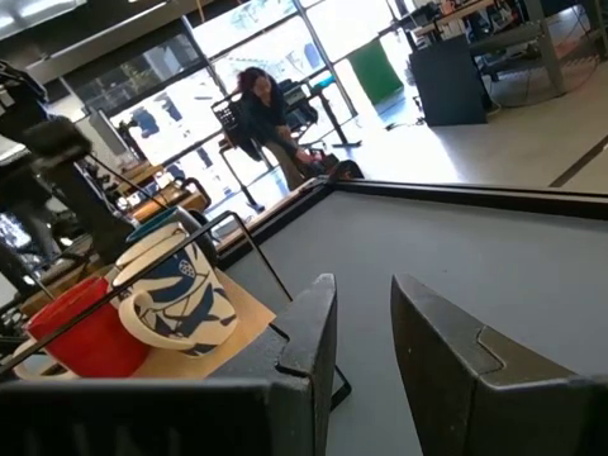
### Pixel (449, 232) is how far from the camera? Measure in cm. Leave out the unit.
46.6

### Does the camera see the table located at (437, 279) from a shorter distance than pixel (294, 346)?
no

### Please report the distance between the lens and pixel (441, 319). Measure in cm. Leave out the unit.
7.7

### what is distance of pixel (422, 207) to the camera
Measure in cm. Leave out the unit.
55.8

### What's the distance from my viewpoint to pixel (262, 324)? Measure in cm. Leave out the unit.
41.0

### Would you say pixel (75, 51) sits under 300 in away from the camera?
yes

